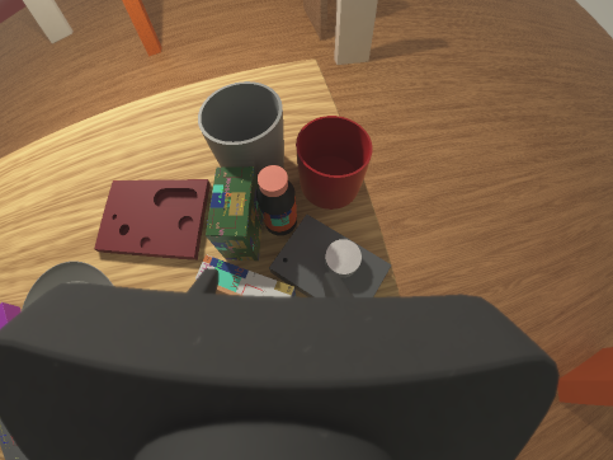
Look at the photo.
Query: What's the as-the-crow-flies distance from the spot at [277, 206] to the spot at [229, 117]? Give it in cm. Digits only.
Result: 15.4
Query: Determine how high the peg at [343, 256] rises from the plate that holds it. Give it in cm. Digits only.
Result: 1.8
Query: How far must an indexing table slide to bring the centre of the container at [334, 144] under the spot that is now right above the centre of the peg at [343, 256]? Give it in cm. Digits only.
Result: 11.9
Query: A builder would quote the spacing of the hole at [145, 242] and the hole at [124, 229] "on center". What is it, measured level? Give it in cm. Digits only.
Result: 4.3
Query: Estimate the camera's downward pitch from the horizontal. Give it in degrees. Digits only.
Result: 69
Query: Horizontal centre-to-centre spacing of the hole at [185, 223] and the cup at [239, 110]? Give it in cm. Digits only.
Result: 12.6
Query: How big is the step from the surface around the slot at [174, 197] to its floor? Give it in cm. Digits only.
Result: 1.1
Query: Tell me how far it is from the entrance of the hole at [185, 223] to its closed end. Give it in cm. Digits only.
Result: 0.6
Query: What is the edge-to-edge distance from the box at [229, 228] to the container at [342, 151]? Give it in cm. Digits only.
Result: 5.1
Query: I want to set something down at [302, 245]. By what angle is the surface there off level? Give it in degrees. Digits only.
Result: 0
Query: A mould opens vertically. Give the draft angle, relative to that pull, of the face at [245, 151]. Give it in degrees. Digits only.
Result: 2
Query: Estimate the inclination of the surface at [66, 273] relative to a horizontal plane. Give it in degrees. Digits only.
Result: 35
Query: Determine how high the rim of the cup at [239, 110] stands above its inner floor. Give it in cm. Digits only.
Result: 11.5
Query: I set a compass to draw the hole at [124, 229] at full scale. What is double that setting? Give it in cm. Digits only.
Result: 1.7
